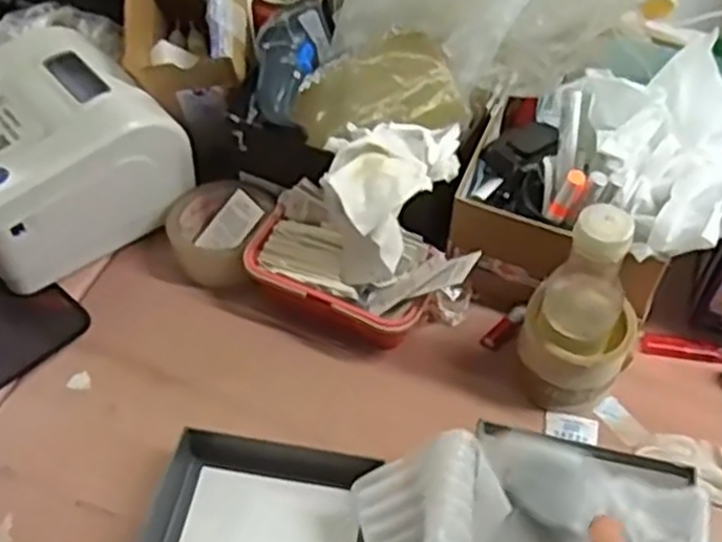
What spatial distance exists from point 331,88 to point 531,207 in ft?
0.70

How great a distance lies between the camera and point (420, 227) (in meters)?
0.69

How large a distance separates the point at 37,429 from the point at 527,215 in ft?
1.47

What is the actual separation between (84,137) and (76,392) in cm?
21.4

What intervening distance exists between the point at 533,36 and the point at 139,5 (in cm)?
36.5

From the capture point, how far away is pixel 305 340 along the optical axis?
2.376 ft

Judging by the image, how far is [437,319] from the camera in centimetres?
73.0

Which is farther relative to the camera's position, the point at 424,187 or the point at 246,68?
the point at 246,68

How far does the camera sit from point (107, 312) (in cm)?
74.1

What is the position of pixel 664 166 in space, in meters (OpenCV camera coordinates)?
(0.246, -0.084, 0.651)

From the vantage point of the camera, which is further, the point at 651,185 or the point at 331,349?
the point at 331,349

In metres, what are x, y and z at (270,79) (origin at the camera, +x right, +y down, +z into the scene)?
(-0.080, -0.169, 0.736)

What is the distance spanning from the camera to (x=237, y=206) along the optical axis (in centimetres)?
77.6

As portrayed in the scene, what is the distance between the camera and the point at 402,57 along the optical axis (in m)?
0.75

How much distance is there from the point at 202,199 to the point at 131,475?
0.881 feet

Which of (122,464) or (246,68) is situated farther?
(246,68)

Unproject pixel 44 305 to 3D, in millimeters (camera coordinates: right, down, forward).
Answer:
(-283, 32, 735)

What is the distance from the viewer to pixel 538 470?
1.706 ft

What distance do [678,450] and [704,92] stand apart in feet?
0.95

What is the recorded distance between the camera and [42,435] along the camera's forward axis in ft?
2.19

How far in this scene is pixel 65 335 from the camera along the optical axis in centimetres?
72.2
